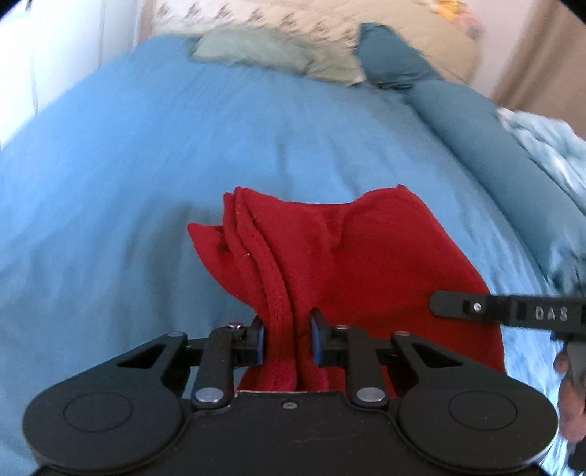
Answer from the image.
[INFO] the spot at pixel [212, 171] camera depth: 15.5 inches.
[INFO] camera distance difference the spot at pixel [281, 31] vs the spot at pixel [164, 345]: 31.5 inches.
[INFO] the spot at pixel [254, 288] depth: 5.9 inches.
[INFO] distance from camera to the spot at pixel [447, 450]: 1.5 inches.
